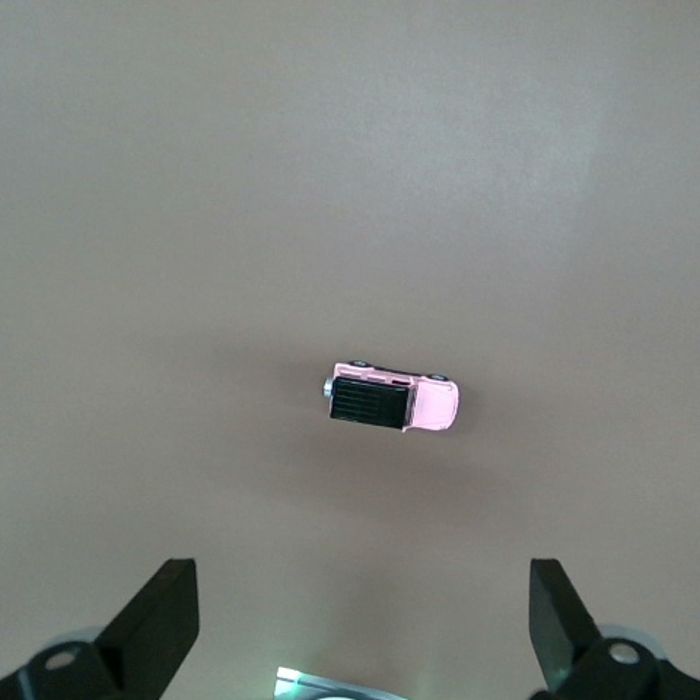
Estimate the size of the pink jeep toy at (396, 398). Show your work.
True size ~ 13.0 cm
Endpoints: (324, 386), (456, 409)
Apparent size = sqrt((456 - 324)**2 + (409 - 386)**2) = 134 px
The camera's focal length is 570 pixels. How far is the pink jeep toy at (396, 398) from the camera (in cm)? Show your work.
Depth = focal length * true size / apparent size = 570 * 13.0 / 134 = 55.3 cm
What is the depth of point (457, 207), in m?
0.54
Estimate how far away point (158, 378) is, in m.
0.59
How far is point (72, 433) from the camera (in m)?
0.61
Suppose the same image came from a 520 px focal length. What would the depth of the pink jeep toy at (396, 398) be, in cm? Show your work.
Depth = focal length * true size / apparent size = 520 * 13.0 / 134 = 50.4 cm
